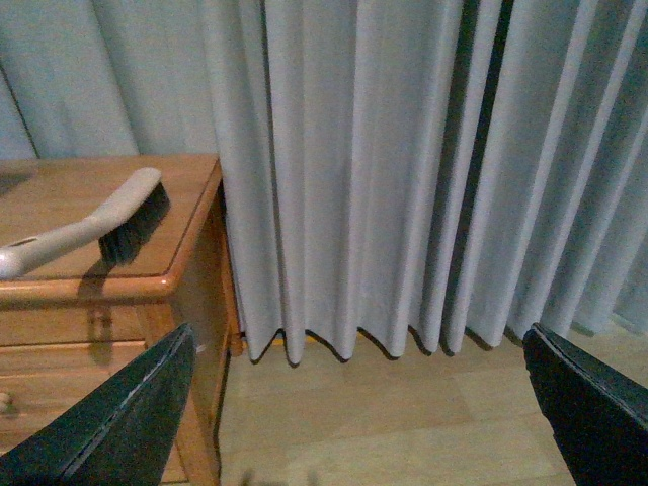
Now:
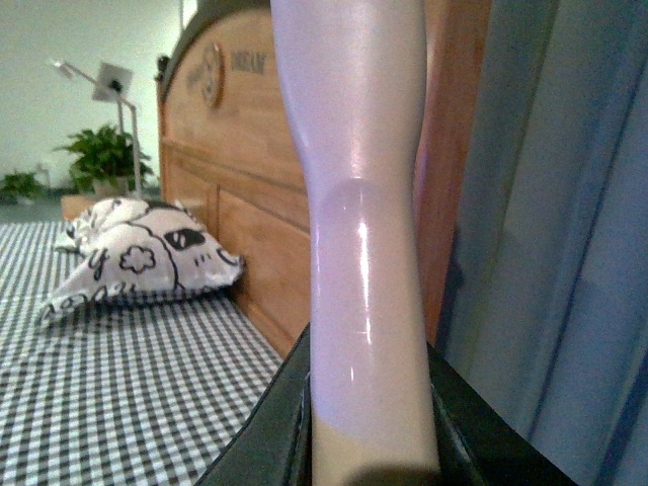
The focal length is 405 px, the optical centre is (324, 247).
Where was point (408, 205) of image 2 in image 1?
moved
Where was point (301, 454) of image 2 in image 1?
on the gripper
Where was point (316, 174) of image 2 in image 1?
moved
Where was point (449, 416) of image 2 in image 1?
on the gripper
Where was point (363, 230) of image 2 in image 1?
moved
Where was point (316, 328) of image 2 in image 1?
moved
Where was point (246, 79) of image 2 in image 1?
out of view
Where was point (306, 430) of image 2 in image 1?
on the gripper
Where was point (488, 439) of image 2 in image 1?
on the gripper
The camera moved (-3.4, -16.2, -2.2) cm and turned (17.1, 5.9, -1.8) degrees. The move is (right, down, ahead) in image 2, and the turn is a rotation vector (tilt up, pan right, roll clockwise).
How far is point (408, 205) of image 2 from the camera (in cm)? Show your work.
In image 1: it moved, so can't triangulate
Depth by eye ≈ 9.0 cm
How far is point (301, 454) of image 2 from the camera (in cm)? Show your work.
In image 1: it moves with the camera, so can't triangulate
Depth by eye ≈ 6.8 cm
